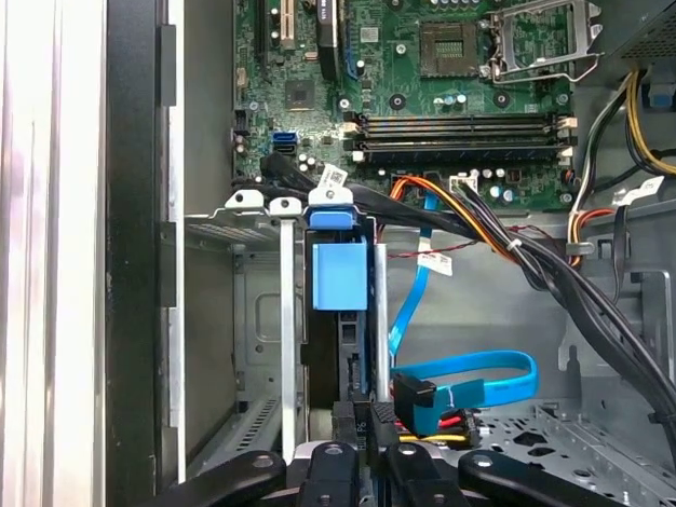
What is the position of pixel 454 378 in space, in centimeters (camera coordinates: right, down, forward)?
(8.7, 9.4, 32.0)

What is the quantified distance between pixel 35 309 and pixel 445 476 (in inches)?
13.87

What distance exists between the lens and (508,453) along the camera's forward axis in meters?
0.249

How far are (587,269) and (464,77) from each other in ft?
0.521

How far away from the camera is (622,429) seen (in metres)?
0.261

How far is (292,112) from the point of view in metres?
0.314

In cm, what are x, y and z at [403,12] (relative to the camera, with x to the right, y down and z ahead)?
(4.8, -17.8, 31.5)

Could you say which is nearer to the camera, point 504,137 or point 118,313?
point 118,313

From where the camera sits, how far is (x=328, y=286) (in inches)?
6.56

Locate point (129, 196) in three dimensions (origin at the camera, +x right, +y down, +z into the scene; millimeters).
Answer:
(-76, -21, 155)

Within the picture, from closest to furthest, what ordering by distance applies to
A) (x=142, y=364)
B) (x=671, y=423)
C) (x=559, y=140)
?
(x=142, y=364) < (x=671, y=423) < (x=559, y=140)

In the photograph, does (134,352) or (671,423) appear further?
(671,423)

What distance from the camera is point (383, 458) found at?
0.381 ft

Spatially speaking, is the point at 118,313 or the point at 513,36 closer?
the point at 118,313

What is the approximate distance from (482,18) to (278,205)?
24.5cm

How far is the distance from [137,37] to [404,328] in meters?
0.194

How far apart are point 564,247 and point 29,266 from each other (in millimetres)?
410

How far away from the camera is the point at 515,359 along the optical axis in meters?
0.179

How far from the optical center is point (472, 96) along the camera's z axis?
311 millimetres

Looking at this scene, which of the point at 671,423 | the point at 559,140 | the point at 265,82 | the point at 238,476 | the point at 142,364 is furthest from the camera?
the point at 265,82

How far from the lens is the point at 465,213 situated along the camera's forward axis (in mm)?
254

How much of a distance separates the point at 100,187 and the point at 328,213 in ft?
0.848

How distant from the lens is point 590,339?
0.666 ft
